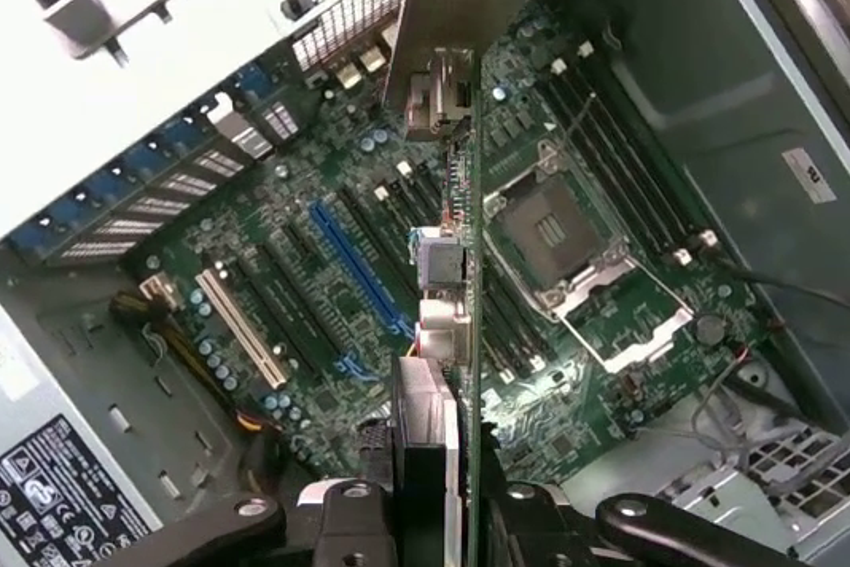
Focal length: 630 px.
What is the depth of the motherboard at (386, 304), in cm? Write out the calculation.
True size ≈ 31.9 cm
Edge pixels: (232, 401), (651, 141)
Apparent size = √((651 − 232)² + (401 − 141)²) = 493 px
Distance from the camera = focal length × true size ÷ apparent size = 630 × 31.9 ÷ 493 = 40.8 cm
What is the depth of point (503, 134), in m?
0.402
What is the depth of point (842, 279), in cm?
32.2
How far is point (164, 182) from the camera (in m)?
0.308
